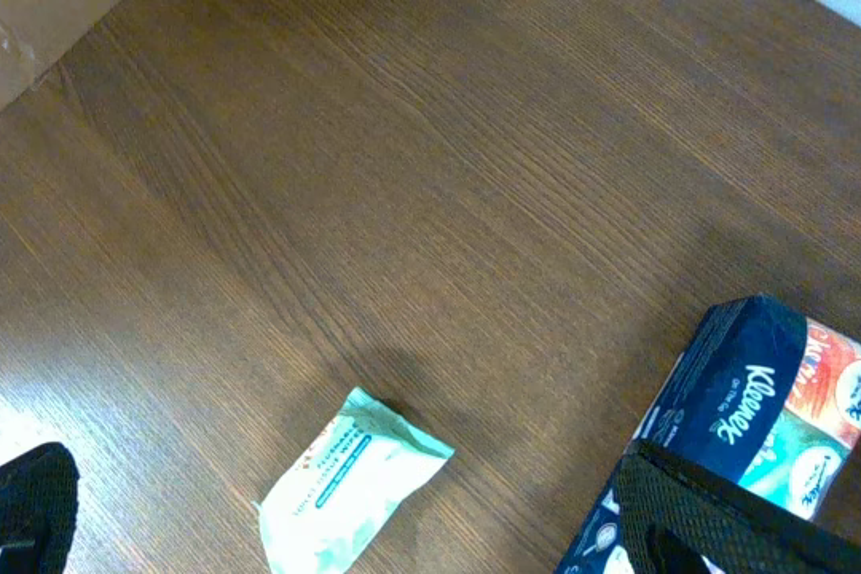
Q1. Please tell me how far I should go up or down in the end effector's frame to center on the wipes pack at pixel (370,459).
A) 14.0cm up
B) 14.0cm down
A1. B)

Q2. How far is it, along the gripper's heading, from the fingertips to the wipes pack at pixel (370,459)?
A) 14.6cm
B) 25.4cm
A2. A)

